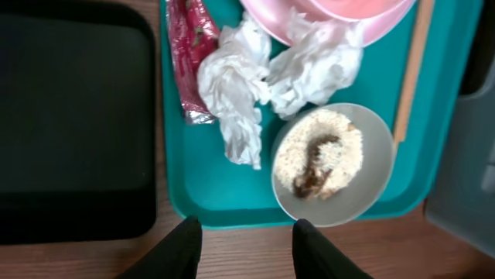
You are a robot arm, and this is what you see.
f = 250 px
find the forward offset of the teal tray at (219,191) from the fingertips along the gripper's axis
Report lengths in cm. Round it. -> 14
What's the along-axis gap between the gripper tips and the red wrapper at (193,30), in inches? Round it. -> 5
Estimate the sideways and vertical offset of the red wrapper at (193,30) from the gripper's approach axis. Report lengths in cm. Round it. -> left 4 / up 6
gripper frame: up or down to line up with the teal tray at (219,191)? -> down
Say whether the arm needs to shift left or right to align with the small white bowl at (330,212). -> right
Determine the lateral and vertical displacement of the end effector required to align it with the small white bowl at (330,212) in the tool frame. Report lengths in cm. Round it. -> right 8 / down 11
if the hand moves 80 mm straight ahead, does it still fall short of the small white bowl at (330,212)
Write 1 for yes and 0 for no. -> 1
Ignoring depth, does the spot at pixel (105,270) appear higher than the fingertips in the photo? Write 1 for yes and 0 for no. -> 0
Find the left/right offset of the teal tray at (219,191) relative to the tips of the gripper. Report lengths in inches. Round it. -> left 1
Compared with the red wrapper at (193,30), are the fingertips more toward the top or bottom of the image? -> bottom
